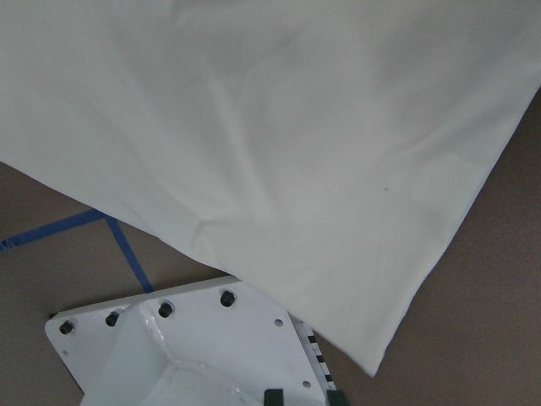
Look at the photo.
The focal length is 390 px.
Between point (39,229) and point (333,112), which is nearer the lens?
Looks like point (333,112).
Could you tell me how far apart point (435,166) and point (289,388) really are?
It's about 233 millimetres.
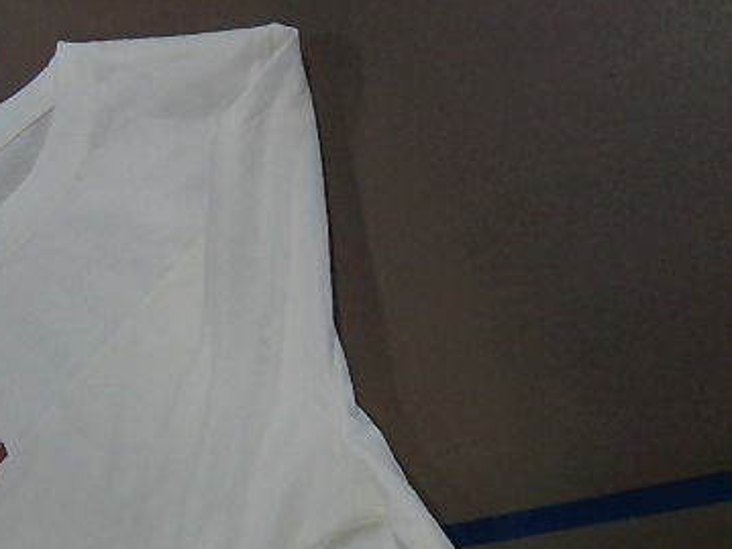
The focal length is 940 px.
Between point (174,429) and point (541,486), which is nearer the lens?
Looks like point (541,486).
Could you tell me how far apart point (174,429) and point (45,137) really are?
It's about 176 millimetres.
